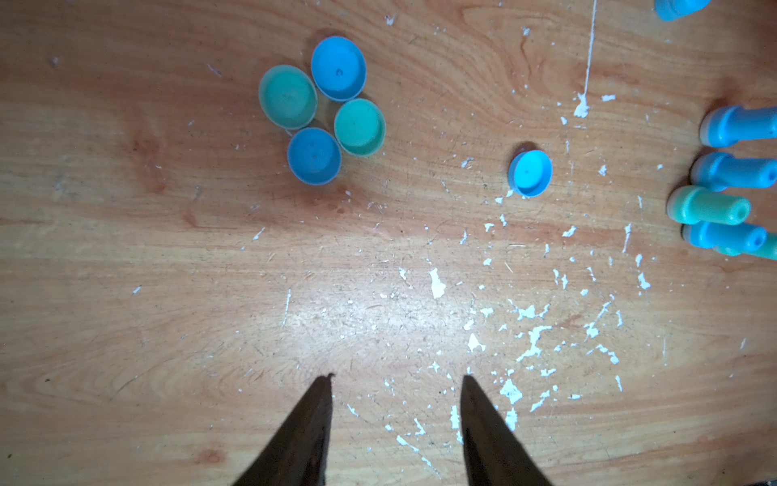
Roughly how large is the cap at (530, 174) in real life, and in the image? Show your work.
Actual size ~ 3.0 cm
Endpoints: (508, 178), (553, 170)
Size in the image = sqrt((553 - 508)**2 + (178 - 170)**2) = 46 px
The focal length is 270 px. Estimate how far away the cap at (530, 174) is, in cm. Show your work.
Distance = focal length * actual size / size in the image = 270 * 3.0 / 46 = 17.6 cm
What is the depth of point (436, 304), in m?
0.18
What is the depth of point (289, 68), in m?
0.13
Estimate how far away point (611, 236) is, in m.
0.20
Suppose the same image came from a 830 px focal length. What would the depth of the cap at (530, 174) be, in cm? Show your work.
Distance = focal length * actual size / size in the image = 830 * 3.0 / 46 = 54.1 cm
